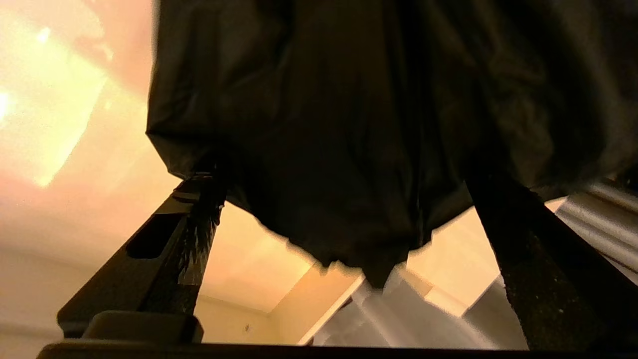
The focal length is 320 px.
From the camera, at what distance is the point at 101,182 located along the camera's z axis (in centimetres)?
27.0

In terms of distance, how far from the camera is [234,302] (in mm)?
406

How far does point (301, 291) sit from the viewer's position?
42.7 centimetres

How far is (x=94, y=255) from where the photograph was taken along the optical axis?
29.9 cm

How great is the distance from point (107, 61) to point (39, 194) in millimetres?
124

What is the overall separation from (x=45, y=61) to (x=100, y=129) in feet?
0.183

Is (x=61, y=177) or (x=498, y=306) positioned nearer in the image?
(x=61, y=177)

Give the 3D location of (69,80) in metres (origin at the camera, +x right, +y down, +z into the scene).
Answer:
(-0.178, -0.071, 0.224)

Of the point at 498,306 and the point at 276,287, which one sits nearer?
the point at 276,287

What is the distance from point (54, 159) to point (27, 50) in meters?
0.082

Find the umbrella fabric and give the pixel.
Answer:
(349, 99)

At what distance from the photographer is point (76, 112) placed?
0.236 meters

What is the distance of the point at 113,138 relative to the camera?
25.6 cm

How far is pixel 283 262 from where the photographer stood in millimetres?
406

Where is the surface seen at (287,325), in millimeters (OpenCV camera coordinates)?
(-43, 187, 413)

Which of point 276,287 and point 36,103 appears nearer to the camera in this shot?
point 36,103

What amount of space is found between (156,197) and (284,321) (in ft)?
0.769

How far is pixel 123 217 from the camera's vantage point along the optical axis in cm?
29.2
